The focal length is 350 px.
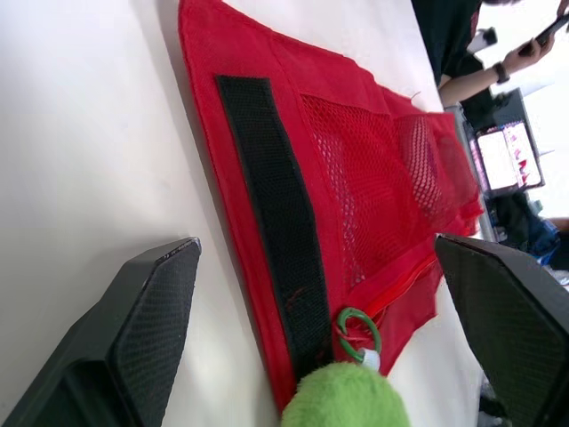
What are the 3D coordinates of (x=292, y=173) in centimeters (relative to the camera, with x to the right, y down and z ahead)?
(0.2, -1.5, 12.5)

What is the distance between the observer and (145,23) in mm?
102

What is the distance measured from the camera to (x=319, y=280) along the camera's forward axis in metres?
0.123

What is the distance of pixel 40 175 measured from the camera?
76 mm

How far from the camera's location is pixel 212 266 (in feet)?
0.341

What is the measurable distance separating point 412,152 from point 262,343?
188 mm

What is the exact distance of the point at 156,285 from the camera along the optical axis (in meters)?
0.071

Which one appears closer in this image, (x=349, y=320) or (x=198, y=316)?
(x=198, y=316)

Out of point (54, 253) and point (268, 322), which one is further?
point (268, 322)

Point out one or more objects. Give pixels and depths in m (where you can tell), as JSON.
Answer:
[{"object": "phone", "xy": [544, 36]}, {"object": "black strip", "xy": [271, 205], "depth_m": 0.116}]

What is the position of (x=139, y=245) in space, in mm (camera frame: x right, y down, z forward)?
(-38, 8, 90)

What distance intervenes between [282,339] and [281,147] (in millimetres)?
65

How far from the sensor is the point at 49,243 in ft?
0.238

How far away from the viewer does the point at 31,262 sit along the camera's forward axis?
0.226ft

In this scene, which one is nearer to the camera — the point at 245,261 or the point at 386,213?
the point at 245,261

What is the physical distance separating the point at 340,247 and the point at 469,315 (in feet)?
0.209

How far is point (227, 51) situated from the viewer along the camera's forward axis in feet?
0.389

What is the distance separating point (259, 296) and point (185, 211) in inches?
1.37
